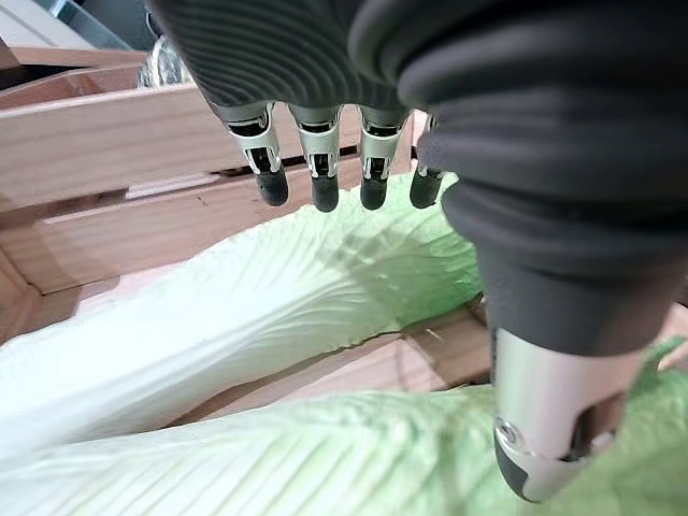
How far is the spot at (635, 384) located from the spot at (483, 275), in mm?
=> About 117mm.
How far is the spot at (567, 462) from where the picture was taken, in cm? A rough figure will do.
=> About 8cm.
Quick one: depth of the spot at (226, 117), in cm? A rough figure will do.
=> About 11cm.
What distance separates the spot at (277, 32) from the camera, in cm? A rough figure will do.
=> About 7cm.
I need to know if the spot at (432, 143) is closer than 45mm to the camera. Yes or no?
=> No.
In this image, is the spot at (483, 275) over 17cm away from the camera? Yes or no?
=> No.
